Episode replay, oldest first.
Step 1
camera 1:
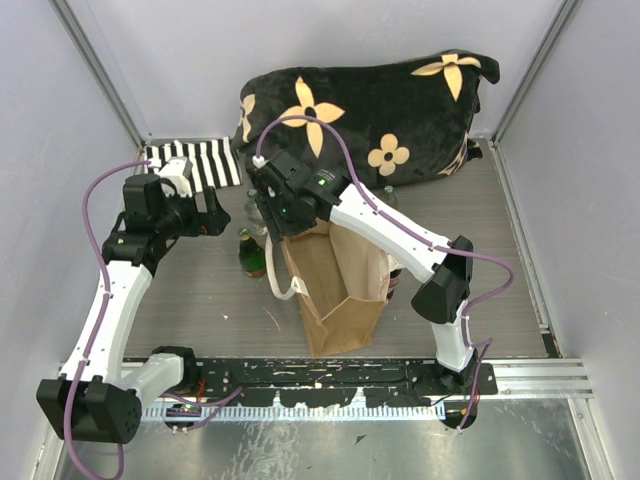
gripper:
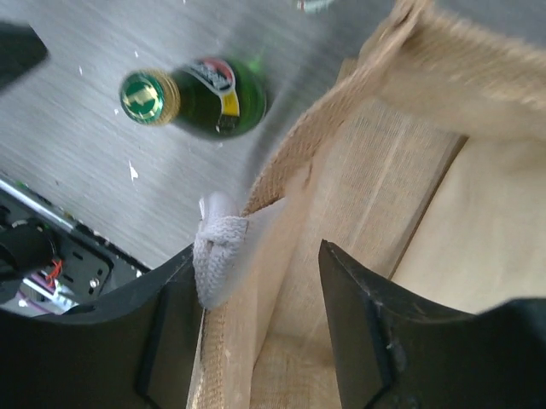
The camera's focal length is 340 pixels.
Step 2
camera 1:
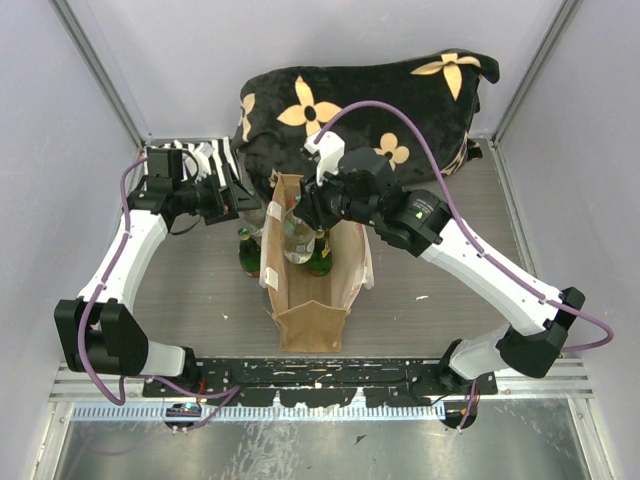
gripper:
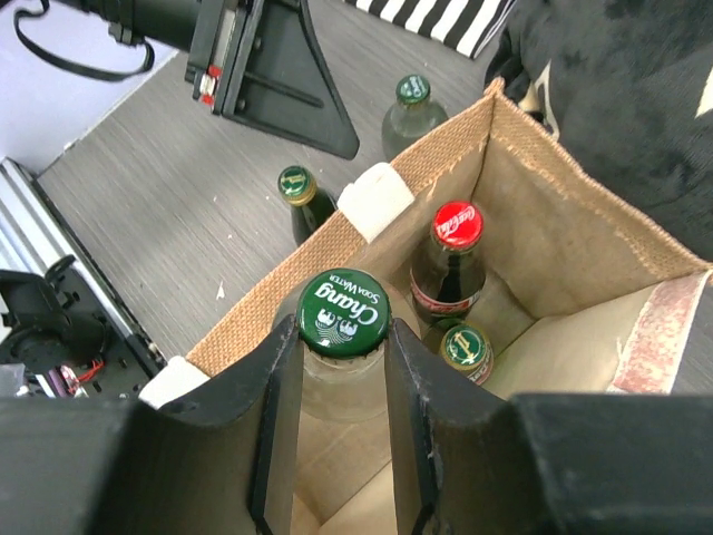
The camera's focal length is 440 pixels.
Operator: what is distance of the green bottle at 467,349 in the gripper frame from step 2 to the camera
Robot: approx. 27.3 cm
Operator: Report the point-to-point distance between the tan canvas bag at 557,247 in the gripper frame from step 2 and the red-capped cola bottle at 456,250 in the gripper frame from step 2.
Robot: approx. 10.9 cm
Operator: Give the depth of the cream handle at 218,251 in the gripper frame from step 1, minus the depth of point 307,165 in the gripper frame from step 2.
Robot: -42.7 cm
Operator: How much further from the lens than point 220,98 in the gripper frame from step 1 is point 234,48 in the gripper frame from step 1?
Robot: approx. 10.6 cm
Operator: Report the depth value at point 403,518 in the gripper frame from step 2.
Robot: approx. 9.4 cm
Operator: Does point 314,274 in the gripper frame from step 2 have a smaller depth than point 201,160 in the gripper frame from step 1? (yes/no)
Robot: yes
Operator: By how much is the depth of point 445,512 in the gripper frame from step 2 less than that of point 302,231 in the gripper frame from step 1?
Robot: 30.7 cm
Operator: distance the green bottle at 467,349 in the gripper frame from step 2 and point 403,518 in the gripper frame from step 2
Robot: approx. 18.9 cm
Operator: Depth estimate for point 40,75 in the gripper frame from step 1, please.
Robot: approx. 37.0 cm
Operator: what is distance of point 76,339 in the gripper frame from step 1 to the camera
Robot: approx. 4.9 cm
